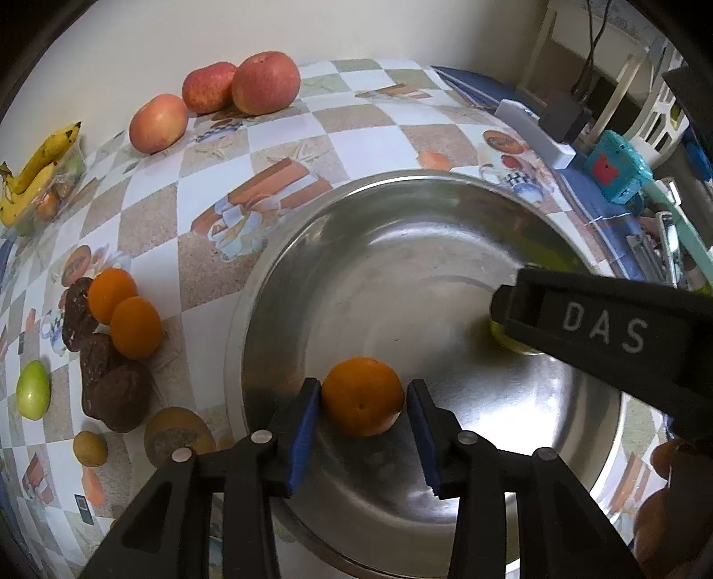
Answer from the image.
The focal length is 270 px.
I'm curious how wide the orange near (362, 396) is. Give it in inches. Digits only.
1.4
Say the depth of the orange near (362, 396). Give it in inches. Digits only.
4.2
